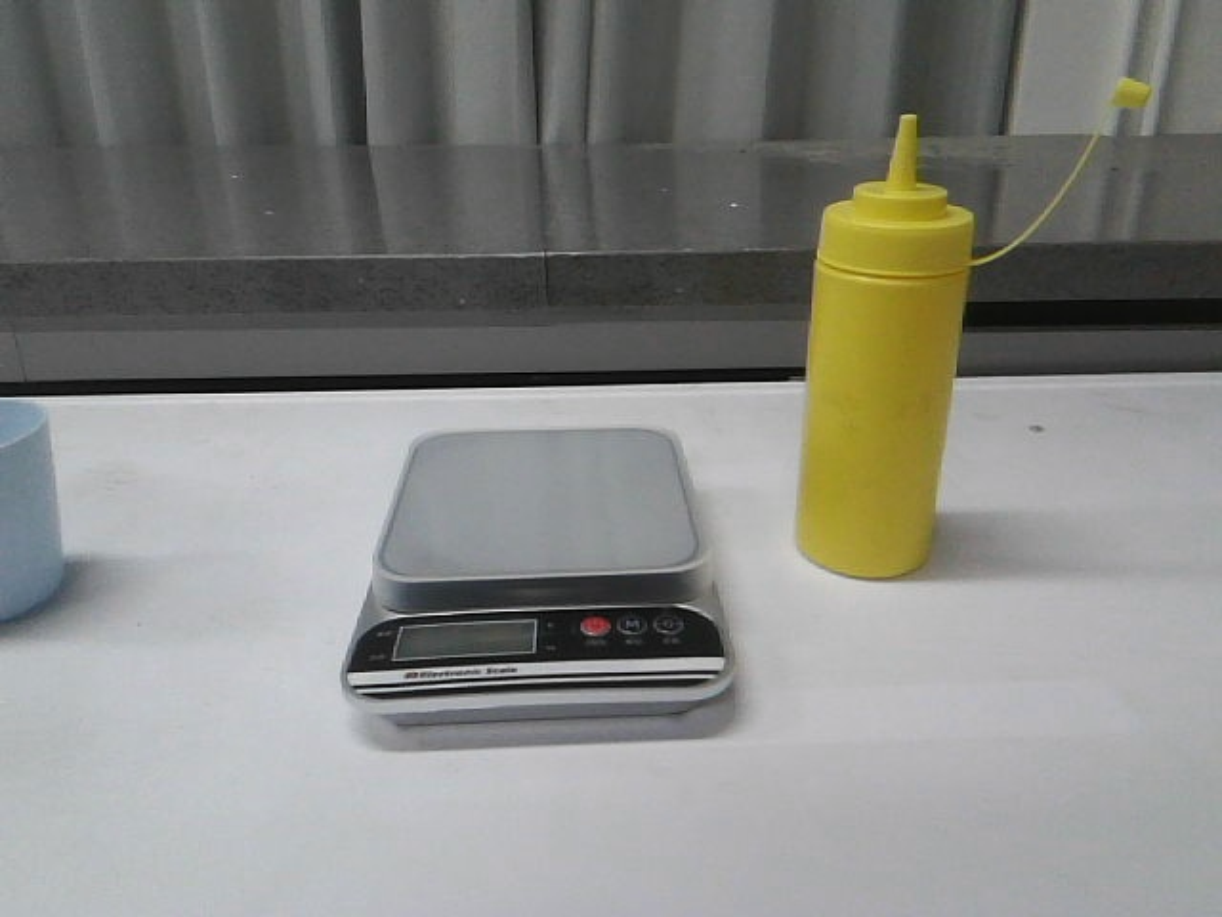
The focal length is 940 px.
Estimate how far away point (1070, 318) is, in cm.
69.1
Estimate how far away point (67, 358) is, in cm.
66.5
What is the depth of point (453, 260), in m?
0.63
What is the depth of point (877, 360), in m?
0.39
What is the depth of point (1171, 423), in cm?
58.2
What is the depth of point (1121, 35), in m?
1.15
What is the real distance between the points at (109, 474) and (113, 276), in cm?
16.3
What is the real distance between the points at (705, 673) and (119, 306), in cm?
50.6
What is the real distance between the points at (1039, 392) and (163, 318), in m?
0.60
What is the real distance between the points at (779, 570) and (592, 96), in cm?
90.5
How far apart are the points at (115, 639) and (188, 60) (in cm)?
110.8
